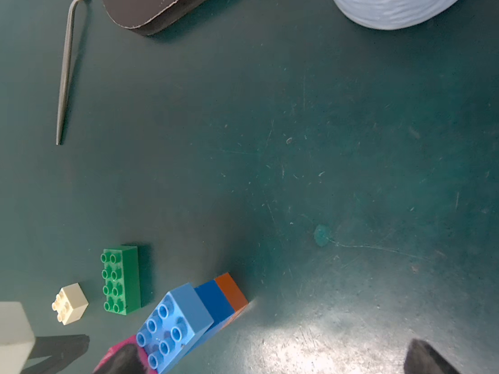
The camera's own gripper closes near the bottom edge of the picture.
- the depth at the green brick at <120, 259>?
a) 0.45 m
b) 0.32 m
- b) 0.32 m
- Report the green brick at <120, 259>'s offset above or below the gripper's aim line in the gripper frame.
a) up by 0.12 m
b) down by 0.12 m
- b) down by 0.12 m
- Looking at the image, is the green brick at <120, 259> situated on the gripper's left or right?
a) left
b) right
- a) left
